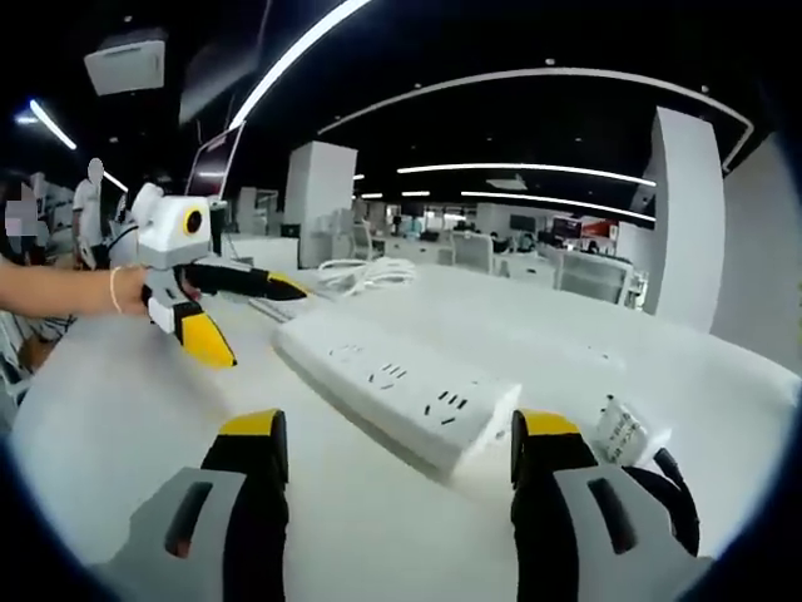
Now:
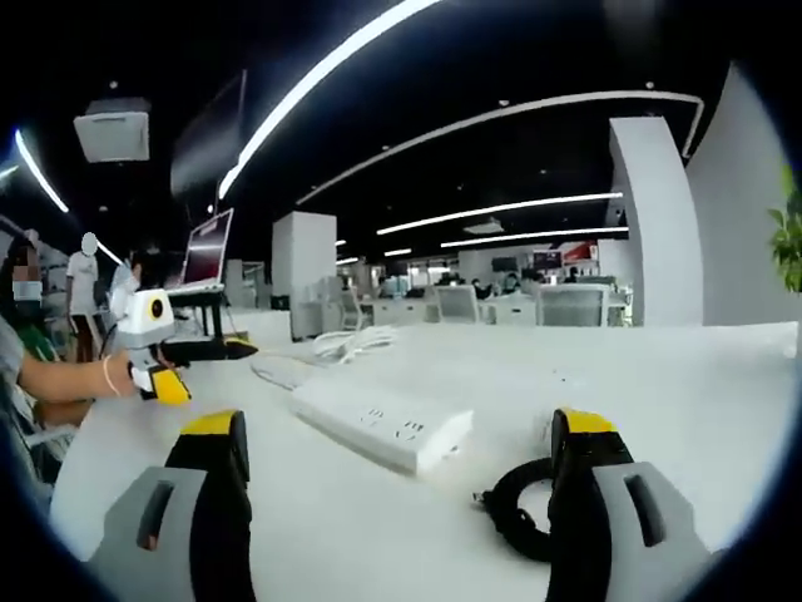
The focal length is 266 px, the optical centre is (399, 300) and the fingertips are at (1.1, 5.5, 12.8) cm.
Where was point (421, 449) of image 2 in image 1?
[471, 443]
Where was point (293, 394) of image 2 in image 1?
[284, 328]
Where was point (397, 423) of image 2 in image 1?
[427, 392]
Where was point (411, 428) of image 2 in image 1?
[449, 403]
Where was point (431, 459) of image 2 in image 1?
[474, 451]
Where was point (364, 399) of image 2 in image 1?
[375, 348]
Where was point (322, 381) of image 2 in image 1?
[324, 317]
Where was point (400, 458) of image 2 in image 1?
[427, 446]
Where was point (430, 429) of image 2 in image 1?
[479, 411]
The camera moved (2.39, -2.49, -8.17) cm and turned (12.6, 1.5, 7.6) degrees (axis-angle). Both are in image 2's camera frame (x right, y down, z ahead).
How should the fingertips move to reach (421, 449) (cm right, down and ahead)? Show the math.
Match in image 1: (471, 443)
Lens distortion: large, but it has little effect on this depth
With the camera's turn undone = (471, 443) rotated by (-12.6, -1.5, -7.6) degrees = (499, 515)
Shift in x = 499 - 421 = 78 px
Pixels from centre = 499 - 399 = 100 px
Depth = (focal length * move right - pixels from centre * move ahead) / shift = (266 * 2.39 - 100 * (-8.17)) / 78 = (635.74 - (-817)) / 78 = 1452.74 / 78 = 18.6 cm
Right of the camera: about 1.8 cm
Down from the camera: about 11.8 cm
Offset = (right, down, depth) - fingertips = (1.8, 11.8, 18.6) - (1.1, 5.5, 12.8) = (0.7, 6.3, 5.8) cm
Between the fingers? no
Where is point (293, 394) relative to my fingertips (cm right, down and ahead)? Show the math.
Match in image 1: (284, 328)
Lens distortion: too large to triangulate
Estimated depth: about 30.9 cm
Right of the camera: about -13.6 cm
Down from the camera: about 12.1 cm
Offset = (right, down, depth) - fingertips = (-13.6, 12.1, 30.9) - (1.1, 5.5, 12.8) = (-14.7, 6.6, 18.1) cm
Between the fingers? no
